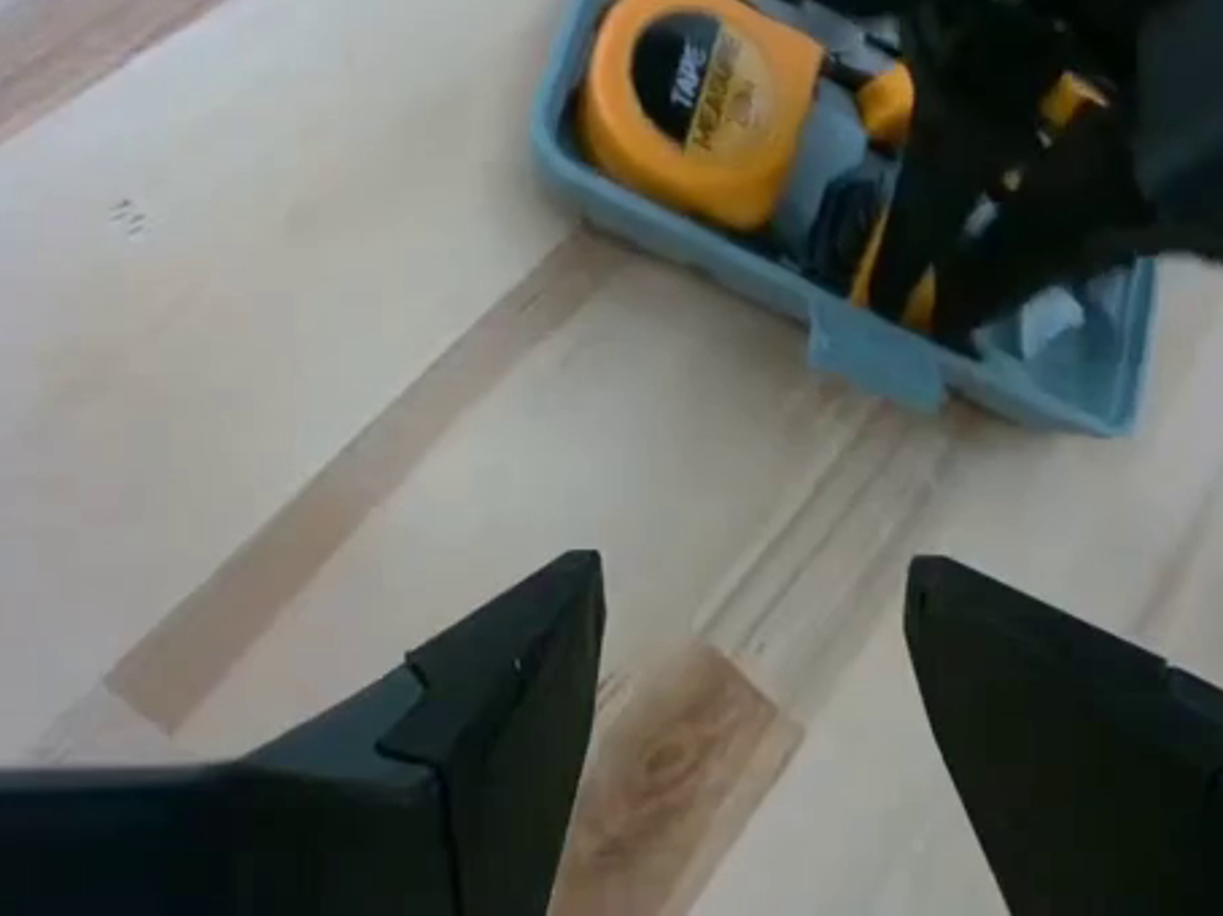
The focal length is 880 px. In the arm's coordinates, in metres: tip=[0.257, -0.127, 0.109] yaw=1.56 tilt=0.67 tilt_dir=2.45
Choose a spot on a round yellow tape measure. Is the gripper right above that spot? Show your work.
Round yellow tape measure: at (699, 84)
Spot straight below the gripper: (521, 583)
Error right in the image: about 0.034 m
Error up in the image: about 0.125 m
Image right, in the arm's axes = (cos(yaw), sin(yaw)) = (cos(1.56), sin(1.56)) = (0.011, 1.000)
Image up, in the arm's axes = (-sin(yaw), cos(yaw)) = (-1.000, 0.011)
Move = error right * image right + error up * image up = 0.034 * (0.011, 1.000) + 0.125 * (-1.000, 0.011) = (-0.125, 0.035) m
Goal = tip + move = (0.257, -0.127) + (-0.125, 0.035) = (0.132, -0.092) m
Distance to move = sqrt((-0.125)^2 + 0.035^2) = 0.130 m
Lined up (within 0.02 m)? 0.130 >= 0.02, so no
